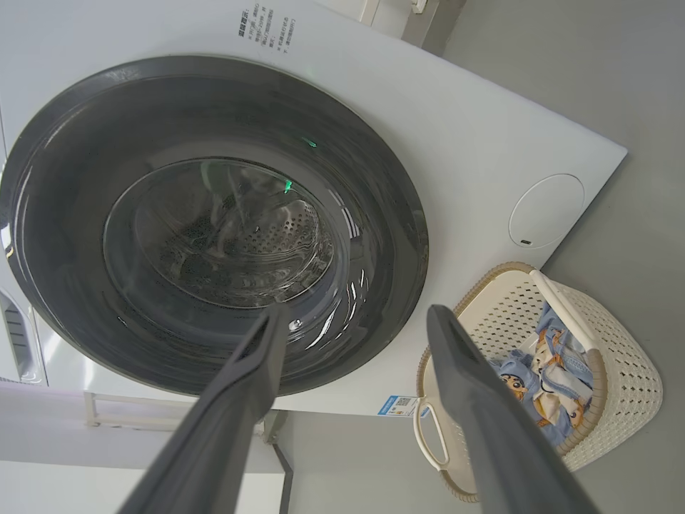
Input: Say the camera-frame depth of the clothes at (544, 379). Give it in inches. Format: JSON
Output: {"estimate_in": 15.3}
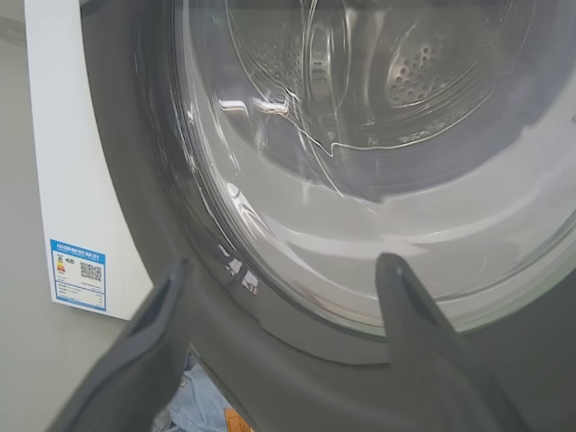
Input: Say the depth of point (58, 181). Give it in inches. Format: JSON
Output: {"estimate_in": 18.3}
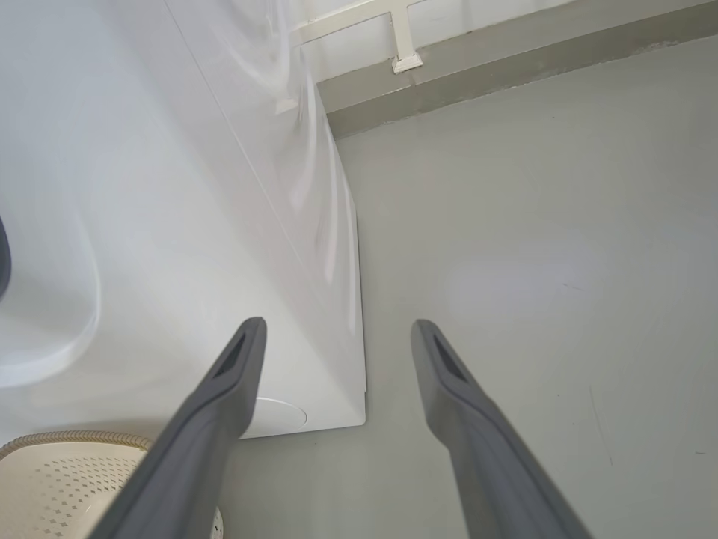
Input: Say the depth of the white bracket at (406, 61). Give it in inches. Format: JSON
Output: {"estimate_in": 35.1}
